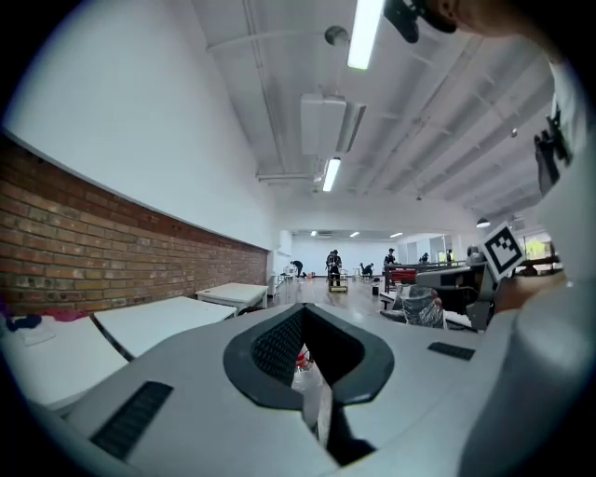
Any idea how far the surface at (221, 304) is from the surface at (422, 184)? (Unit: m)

5.925 metres

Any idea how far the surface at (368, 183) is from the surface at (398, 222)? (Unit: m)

1.655 metres

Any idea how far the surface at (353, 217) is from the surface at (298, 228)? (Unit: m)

1.743 metres

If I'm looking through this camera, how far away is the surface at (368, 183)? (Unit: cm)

374.5 centimetres

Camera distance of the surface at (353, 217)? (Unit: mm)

4186 millimetres

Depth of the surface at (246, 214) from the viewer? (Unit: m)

2.232 metres

